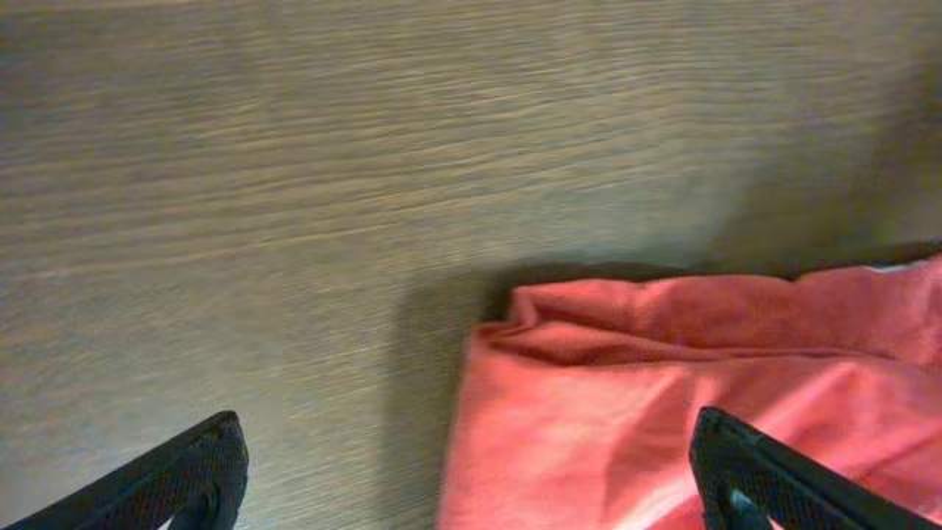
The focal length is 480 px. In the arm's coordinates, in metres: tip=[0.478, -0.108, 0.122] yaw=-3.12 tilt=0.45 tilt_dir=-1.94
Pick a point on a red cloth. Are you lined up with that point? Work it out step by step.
Red cloth: at (810, 352)
Spot straight below the gripper: (419, 326)
Offset right in the picture ≈ 0.171 m
Offset up in the picture ≈ -0.009 m
Picture right, in the arm's axes = (cos(yaw), sin(yaw)) = (cos(-3.12), sin(-3.12)) = (-1.000, -0.022)
Picture up, in the arm's axes = (-sin(yaw), cos(yaw)) = (0.022, -1.000)
Move = offset right · picture right + offset up · picture up = 0.171 · (-1.000, -0.022) + (-0.009) · (0.022, -1.000) = (-0.171, 0.005) m
Target = tip + move = (0.478, -0.108) + (-0.171, 0.005) = (0.307, -0.103) m
Length of the move = √((-0.171)² + 0.005²) = 0.171 m
Lined up (within 0.02 m)? 0.171 ≥ 0.02, so no
